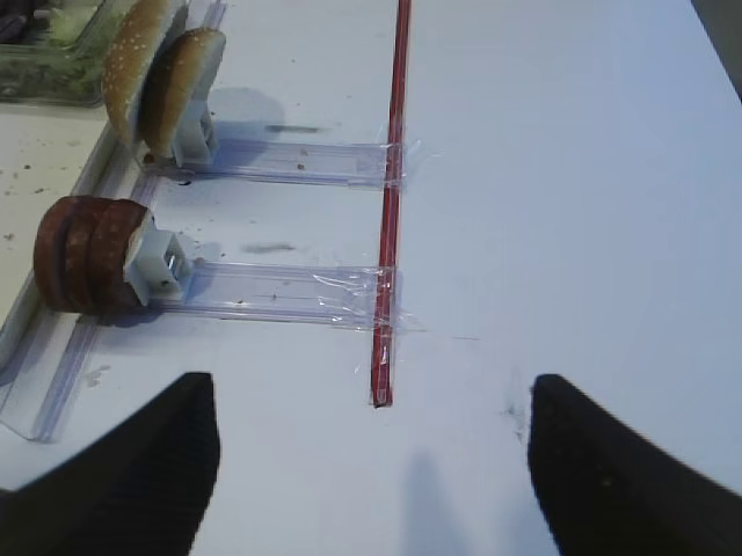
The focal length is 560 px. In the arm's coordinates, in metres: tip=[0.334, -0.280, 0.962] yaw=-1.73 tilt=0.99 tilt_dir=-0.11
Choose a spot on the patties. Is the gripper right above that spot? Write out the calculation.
Patties: at (86, 255)
Spot straight below the gripper: (396, 546)
Gap right in the image ≈ -0.148 m
Gap up in the image ≈ 0.121 m
Image right, in the arm's axes = (cos(yaw), sin(yaw)) = (cos(-1.73), sin(-1.73)) = (-0.159, -0.987)
Image up, in the arm's axes = (-sin(yaw), cos(yaw)) = (0.987, -0.159)
Move = gap right · image right + gap up · image up = -0.148 · (-0.159, -0.987) + 0.121 · (0.987, -0.159) = (0.143, 0.127) m
New position = tip + move = (0.334, -0.280) + (0.143, 0.127) = (0.477, -0.153) m
Distance to move = √(0.143² + 0.127²) = 0.191 m
Lined up (within 0.02 m)? 0.191 ≥ 0.02, so no
